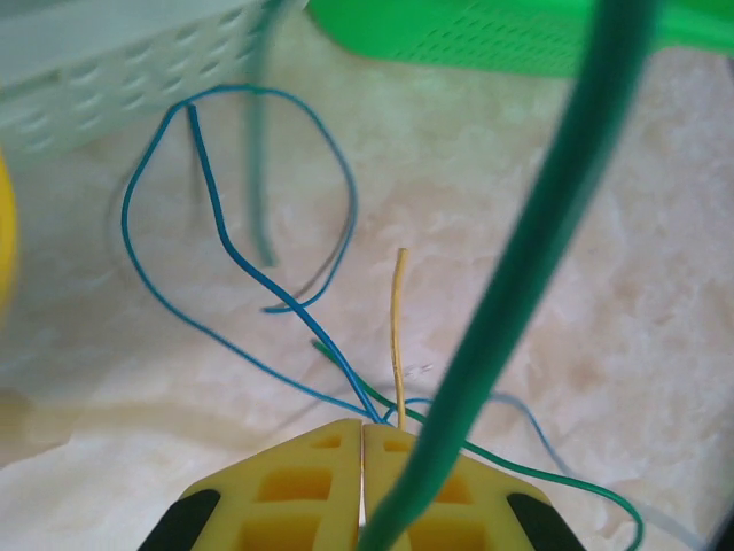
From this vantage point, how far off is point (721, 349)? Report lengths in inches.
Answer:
13.3 in
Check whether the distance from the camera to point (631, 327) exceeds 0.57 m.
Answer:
no
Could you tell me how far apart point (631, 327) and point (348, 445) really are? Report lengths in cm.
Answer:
27.5 cm
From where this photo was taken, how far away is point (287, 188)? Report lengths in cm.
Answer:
19.0 cm
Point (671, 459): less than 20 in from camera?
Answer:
yes
